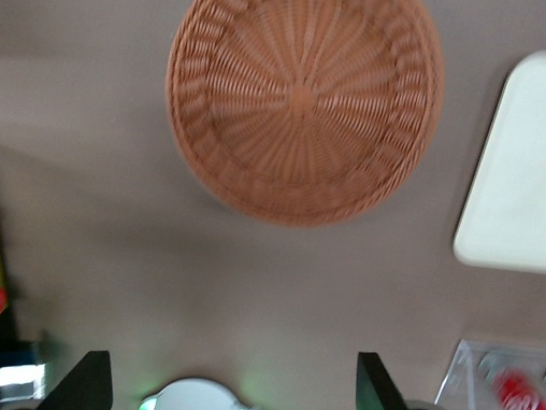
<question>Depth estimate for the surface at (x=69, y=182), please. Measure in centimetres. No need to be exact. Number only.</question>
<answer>56</answer>
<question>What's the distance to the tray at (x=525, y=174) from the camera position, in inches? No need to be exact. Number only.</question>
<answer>21</answer>
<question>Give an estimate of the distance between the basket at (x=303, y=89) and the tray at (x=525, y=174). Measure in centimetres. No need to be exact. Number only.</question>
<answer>30</answer>
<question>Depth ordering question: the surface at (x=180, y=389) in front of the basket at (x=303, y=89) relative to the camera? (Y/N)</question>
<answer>N</answer>
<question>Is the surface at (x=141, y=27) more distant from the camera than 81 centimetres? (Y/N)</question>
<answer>N</answer>
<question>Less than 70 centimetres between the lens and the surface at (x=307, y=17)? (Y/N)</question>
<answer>Y</answer>
